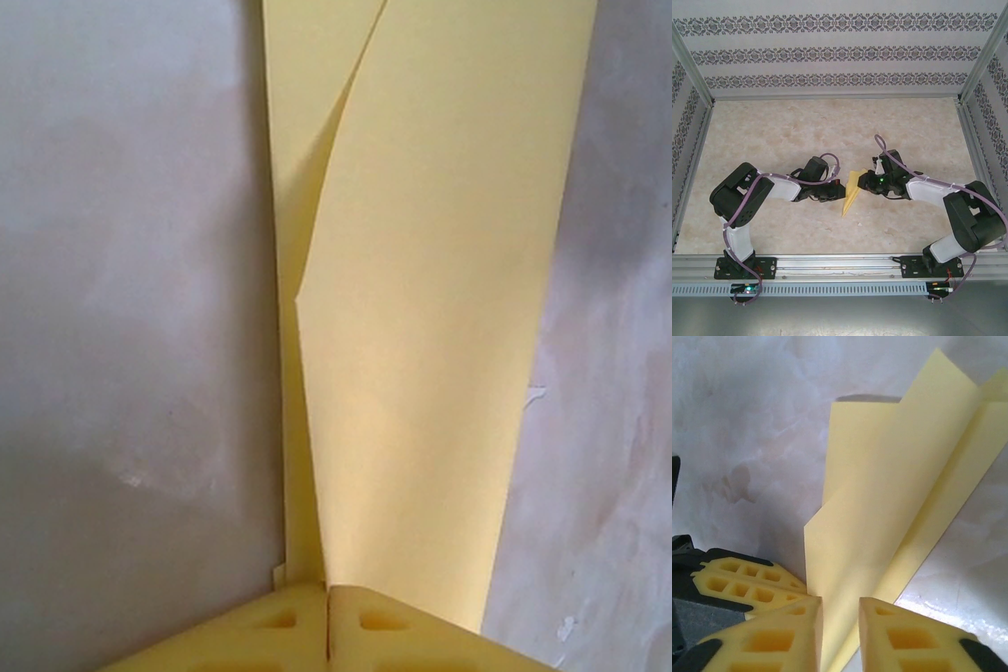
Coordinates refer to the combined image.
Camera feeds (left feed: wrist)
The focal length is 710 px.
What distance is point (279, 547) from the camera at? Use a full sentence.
From the lens, point (279, 547) is about 9.0cm away.
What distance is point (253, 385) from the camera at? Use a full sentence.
From the lens, point (253, 385) is about 8.4cm away.
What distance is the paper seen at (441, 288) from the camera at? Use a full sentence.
From the lens, the paper seen at (441, 288) is about 10.5cm away.
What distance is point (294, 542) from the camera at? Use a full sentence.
From the lens, point (294, 542) is about 9.0cm away.
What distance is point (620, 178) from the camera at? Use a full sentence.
From the lens, point (620, 178) is about 16.5cm away.
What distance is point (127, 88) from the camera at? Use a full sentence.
From the lens, point (127, 88) is about 6.8cm away.
